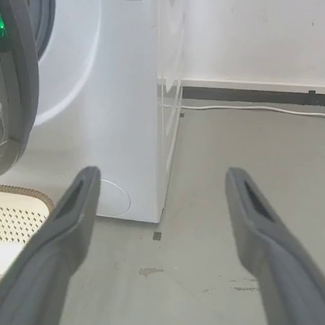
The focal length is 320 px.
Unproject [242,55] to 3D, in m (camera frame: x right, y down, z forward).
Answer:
(0.232, -0.311, 0.914)

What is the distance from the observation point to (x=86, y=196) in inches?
3.63

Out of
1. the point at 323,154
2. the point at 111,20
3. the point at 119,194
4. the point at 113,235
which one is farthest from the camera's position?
the point at 323,154

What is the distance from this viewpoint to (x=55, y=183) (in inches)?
23.51

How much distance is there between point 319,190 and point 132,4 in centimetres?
59.8

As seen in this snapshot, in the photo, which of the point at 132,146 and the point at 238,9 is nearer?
the point at 132,146

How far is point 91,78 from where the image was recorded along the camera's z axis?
17.07 inches

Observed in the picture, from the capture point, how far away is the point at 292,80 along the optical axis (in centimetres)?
93.8

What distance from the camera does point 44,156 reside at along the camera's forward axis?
0.551 meters

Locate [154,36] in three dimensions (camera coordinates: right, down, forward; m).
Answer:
(-0.010, -0.154, 0.382)

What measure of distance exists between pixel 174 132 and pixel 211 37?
1.048 ft

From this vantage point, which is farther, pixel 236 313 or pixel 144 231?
pixel 144 231

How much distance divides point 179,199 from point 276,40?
525 millimetres

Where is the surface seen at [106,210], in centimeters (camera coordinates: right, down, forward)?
(-11.3, 9.6, 62.9)

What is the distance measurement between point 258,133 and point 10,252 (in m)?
0.690

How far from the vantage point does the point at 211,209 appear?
2.300 feet

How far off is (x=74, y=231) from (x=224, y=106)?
96.3cm

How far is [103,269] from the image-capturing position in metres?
0.597

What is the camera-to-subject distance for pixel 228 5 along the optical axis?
834 millimetres

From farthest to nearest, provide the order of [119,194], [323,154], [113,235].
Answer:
1. [323,154]
2. [113,235]
3. [119,194]

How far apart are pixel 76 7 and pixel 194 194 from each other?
47.3 centimetres

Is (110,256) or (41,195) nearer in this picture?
(41,195)

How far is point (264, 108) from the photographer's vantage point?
984 mm
